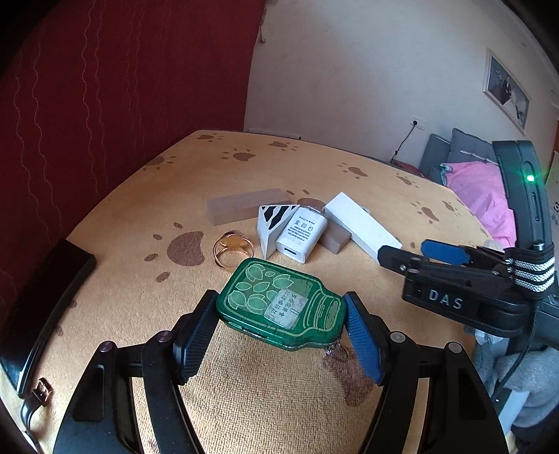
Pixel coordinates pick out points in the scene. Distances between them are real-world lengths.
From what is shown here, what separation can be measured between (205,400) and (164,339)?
0.192 feet

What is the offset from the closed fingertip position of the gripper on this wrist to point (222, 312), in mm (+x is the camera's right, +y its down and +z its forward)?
(-28, 3, -31)

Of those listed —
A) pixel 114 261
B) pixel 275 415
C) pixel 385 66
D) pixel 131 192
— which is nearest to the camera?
pixel 275 415

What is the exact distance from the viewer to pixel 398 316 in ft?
0.52

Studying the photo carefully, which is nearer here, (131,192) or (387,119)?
(131,192)

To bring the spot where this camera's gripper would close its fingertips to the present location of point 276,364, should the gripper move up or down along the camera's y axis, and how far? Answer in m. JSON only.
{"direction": "down", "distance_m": 0.046}

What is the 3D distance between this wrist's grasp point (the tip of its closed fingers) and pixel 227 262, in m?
0.07

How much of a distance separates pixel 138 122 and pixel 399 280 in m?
0.42

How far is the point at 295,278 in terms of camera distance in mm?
116

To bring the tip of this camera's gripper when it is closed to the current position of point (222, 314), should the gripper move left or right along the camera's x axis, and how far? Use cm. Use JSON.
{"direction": "left", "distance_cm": 2.8}

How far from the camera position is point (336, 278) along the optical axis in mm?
182

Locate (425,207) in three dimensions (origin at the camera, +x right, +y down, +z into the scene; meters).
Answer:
(0.280, -0.058, 0.342)

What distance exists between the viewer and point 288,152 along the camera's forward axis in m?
0.40

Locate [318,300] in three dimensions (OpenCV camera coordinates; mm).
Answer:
(20, 32, 107)

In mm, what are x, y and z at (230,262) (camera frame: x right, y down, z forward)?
(-41, 21, 177)

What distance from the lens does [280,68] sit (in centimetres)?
118.4

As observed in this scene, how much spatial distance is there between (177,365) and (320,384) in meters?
0.09

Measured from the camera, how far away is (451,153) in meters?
1.25

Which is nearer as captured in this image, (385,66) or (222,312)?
(222,312)

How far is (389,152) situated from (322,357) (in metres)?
1.82

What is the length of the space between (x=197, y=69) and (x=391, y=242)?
60.6 cm

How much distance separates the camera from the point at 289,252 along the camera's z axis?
0.19m

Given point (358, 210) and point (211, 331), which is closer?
point (211, 331)

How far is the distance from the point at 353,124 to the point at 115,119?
1615mm

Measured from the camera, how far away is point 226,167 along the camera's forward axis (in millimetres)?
312

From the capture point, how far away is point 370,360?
0.229 feet

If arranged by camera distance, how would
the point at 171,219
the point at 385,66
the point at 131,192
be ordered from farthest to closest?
the point at 385,66 > the point at 131,192 > the point at 171,219
